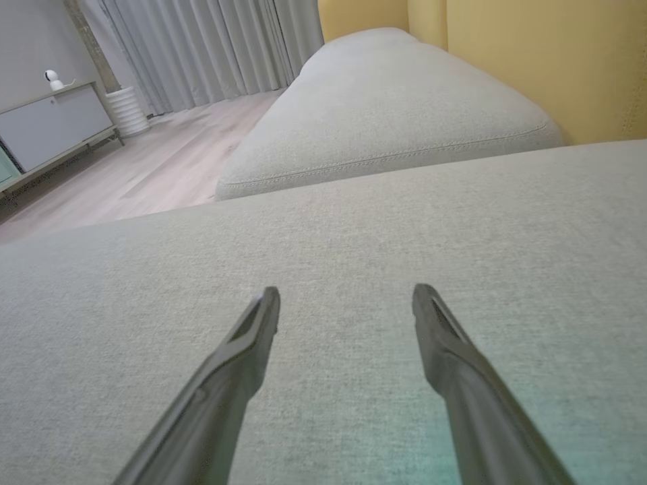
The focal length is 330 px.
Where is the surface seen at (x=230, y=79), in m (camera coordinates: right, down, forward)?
(-0.898, -1.589, 3.411)

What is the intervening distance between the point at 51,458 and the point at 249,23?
367.1cm

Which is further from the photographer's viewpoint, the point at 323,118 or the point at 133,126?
the point at 133,126

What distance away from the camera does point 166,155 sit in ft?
7.175

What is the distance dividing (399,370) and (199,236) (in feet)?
0.697

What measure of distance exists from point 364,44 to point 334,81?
2.665 feet

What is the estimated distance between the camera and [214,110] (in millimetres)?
3164

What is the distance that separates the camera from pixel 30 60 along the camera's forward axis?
2427mm

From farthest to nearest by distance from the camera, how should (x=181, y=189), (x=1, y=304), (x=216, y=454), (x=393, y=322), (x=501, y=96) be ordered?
(x=181, y=189), (x=501, y=96), (x=1, y=304), (x=393, y=322), (x=216, y=454)

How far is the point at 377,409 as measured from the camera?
127 millimetres

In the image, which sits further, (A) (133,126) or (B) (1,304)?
(A) (133,126)

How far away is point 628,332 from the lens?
0.422 feet

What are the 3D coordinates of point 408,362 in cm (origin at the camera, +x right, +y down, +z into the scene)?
(3.7, 5.3, 14.0)

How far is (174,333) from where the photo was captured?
0.614 ft

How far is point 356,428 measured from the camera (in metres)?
0.122

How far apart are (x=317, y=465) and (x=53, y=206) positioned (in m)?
2.264

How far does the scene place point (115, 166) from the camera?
2242 millimetres

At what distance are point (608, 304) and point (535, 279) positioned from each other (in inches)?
1.27

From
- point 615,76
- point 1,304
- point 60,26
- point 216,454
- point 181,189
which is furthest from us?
point 60,26

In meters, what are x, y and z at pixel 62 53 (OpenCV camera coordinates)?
(-2.015, -1.460, 2.697)

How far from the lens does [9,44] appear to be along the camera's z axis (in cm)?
229.6

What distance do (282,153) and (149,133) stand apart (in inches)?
114.17

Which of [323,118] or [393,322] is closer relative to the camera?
[393,322]
